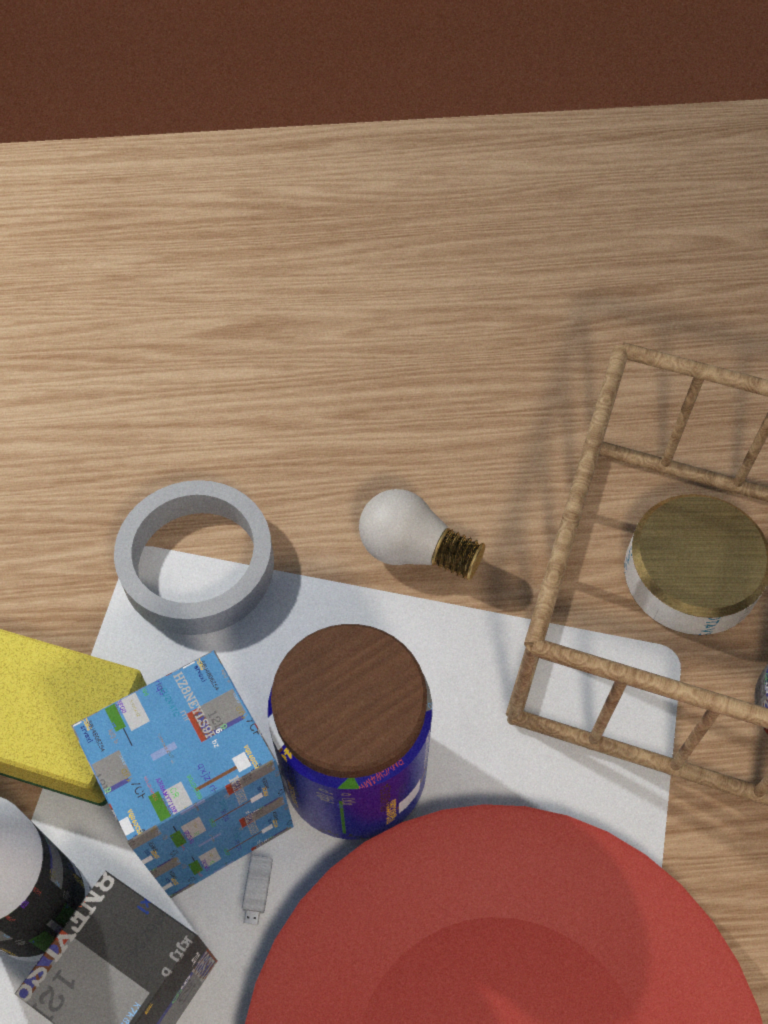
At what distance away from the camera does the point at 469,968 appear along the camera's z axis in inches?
24.70

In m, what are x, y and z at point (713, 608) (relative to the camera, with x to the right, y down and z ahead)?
(0.196, 0.057, 0.697)

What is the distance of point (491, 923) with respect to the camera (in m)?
0.639

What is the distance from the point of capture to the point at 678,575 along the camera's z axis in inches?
27.86

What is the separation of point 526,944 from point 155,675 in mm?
266

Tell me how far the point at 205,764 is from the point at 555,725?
0.225 m

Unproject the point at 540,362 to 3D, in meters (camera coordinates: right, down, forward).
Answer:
(0.111, -0.106, 0.830)

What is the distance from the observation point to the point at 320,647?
0.588 metres

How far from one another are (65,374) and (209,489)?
15.8 centimetres

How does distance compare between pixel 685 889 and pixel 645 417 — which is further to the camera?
pixel 645 417

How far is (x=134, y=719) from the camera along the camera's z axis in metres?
0.569

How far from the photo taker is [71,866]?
62.0 cm

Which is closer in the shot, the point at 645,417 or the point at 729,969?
the point at 729,969

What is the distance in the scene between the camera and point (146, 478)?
0.783 meters

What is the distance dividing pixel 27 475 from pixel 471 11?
69.34 inches

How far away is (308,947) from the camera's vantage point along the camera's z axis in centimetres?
61.9
